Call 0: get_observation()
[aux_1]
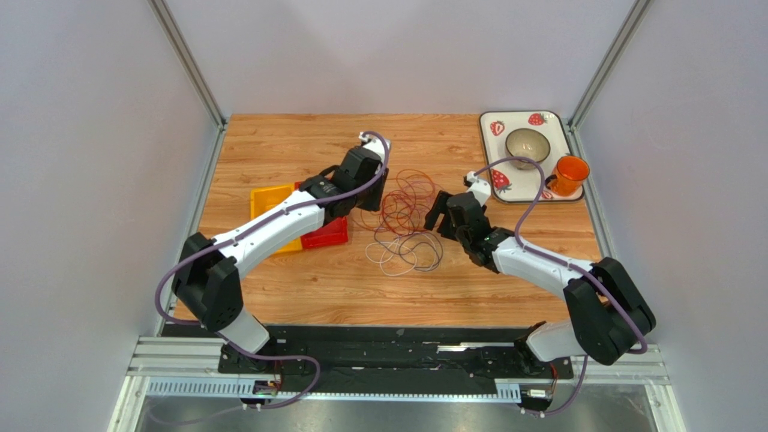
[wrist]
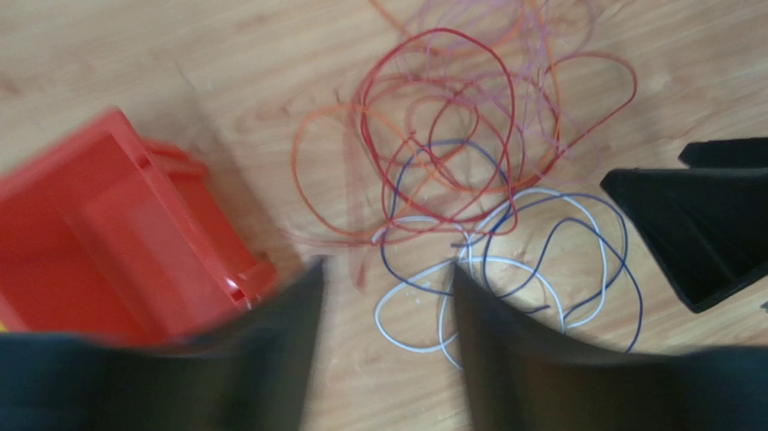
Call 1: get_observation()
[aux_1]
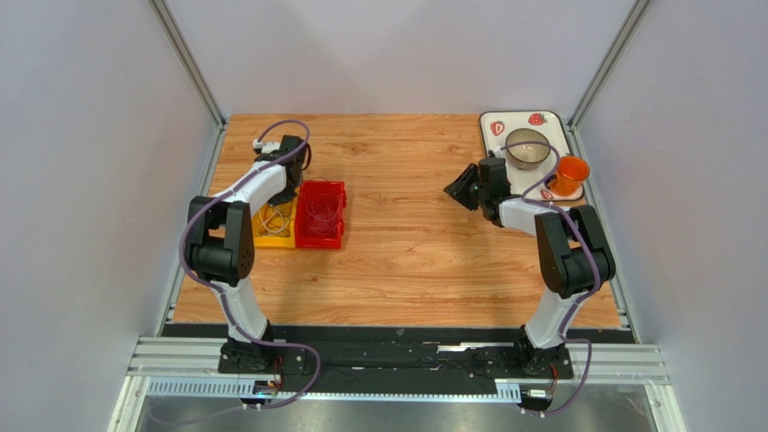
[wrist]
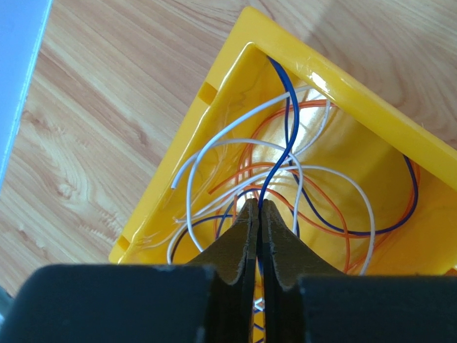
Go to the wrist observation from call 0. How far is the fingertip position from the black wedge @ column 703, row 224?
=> 14 cm
